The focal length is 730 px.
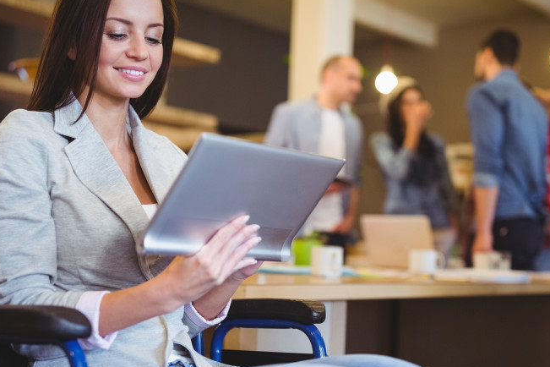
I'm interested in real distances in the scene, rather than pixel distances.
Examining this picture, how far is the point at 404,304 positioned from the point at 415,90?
4.96 ft

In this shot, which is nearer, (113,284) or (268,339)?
(113,284)

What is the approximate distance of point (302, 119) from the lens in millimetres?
3612

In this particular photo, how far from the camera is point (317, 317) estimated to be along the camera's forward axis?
1.15 metres

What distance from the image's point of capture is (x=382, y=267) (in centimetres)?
259

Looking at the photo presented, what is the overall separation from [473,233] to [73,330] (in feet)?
9.33

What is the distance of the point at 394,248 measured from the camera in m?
2.54

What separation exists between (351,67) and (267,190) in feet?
9.10

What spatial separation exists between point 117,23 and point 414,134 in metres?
2.68

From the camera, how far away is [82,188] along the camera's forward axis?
3.38 feet

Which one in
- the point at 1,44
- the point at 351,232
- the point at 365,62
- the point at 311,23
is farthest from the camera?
the point at 365,62

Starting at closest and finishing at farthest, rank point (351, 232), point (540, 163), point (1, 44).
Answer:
point (540, 163) → point (351, 232) → point (1, 44)

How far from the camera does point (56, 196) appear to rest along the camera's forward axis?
3.33 ft

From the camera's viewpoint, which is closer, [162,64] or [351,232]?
[162,64]

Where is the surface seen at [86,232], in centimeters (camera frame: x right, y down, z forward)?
(-26, 7, 101)

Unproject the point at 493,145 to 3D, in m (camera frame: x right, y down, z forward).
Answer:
(0.82, -0.14, 2.73)

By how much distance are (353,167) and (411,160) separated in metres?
0.30

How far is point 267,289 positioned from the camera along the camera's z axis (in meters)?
1.35

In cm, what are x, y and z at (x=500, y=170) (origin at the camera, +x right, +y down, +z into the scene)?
(85, -5, 274)

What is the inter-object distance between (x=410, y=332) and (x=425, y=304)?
111mm

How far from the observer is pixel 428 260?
6.81ft

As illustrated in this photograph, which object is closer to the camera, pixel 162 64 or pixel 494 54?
pixel 162 64

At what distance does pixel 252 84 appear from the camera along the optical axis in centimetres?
846
